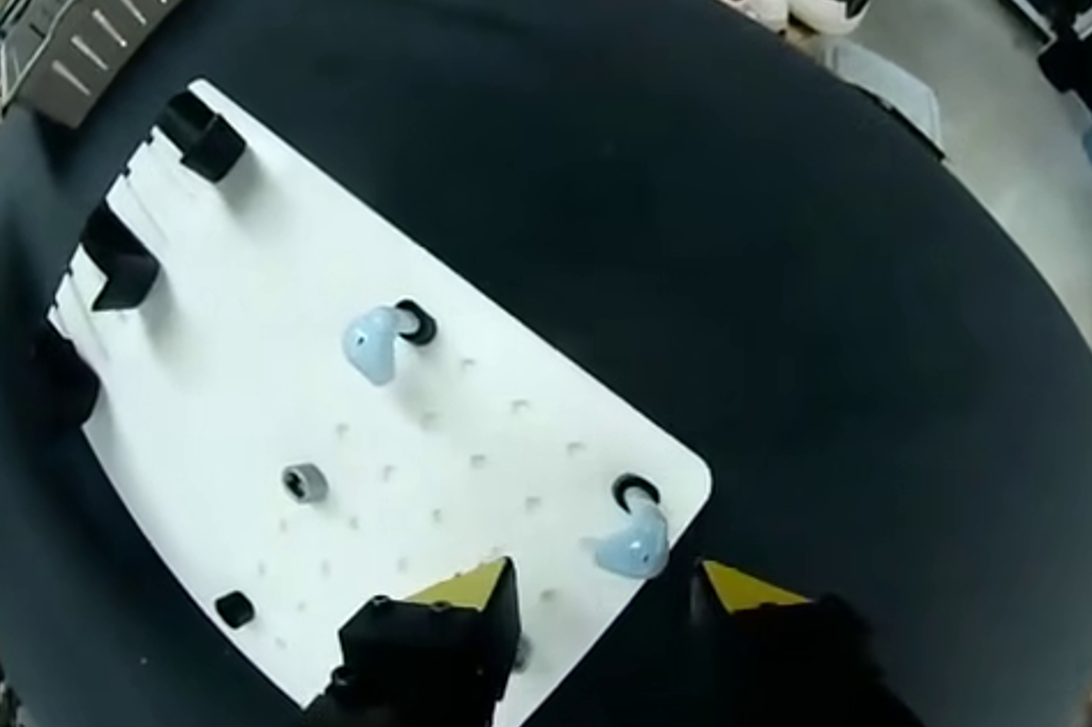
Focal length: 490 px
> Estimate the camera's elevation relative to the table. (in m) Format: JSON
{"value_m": 0.147}
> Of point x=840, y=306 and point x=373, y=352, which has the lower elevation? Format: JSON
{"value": "point x=840, y=306"}
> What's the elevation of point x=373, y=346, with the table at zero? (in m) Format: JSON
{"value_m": 0.039}
